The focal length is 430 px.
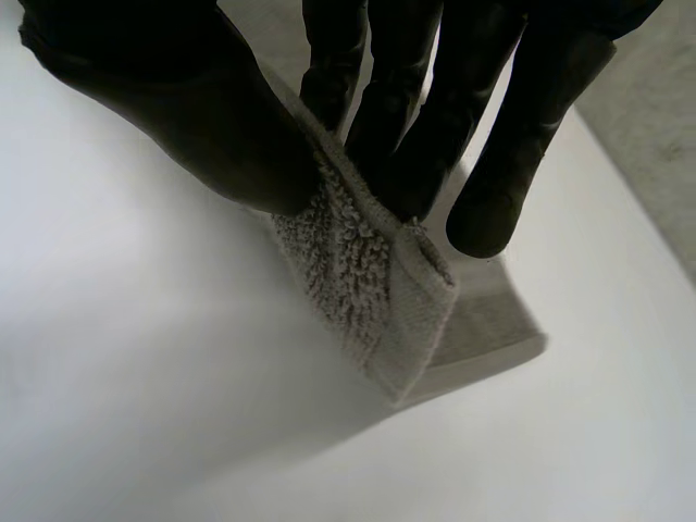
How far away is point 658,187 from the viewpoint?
63.9cm

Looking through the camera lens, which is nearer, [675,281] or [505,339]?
[505,339]

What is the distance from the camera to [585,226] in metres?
0.573

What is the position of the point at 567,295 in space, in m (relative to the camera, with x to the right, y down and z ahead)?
(0.251, 0.043, 0.480)

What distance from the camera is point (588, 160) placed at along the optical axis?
2.145ft

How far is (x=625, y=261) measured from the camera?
22.70 inches

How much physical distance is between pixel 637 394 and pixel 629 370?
0.026 meters

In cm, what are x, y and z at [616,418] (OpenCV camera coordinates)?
(27.1, 16.0, 42.2)

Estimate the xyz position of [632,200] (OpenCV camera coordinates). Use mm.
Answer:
(446, -88, 656)

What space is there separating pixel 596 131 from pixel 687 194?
6.48 inches

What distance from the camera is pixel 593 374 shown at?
0.436 m

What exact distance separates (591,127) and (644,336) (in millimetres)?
362

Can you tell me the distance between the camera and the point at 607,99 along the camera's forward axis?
67.4 cm

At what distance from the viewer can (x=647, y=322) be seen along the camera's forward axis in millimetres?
535

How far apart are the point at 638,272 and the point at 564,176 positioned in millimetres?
164

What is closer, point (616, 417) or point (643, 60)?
point (616, 417)

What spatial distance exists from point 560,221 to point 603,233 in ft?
0.270

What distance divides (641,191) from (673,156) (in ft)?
0.211

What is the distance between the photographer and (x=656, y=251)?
0.620 metres

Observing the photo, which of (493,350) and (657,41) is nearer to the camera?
(493,350)

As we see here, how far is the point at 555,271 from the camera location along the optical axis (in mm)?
494
